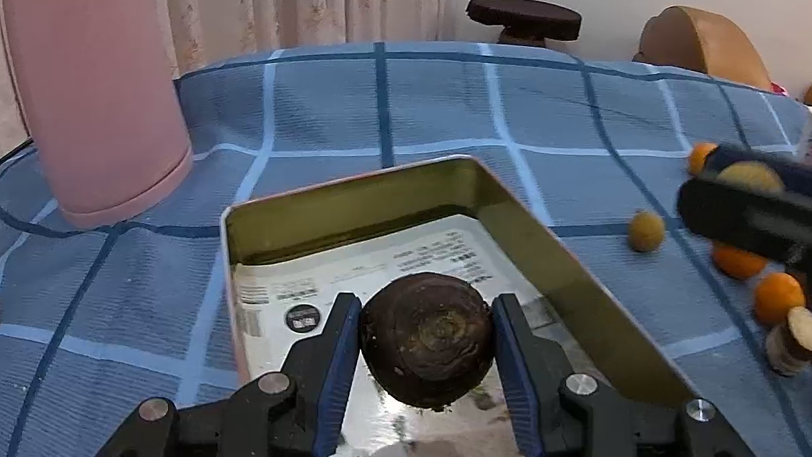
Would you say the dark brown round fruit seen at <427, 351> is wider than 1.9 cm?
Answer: Yep
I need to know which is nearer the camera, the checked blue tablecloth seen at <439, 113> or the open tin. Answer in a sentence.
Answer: It's the open tin.
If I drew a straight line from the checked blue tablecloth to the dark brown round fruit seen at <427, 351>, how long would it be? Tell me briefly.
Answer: Best guess: 28.5 cm.
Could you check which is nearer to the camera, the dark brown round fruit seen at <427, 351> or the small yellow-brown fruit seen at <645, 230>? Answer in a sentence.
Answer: It looks like the dark brown round fruit is nearer.
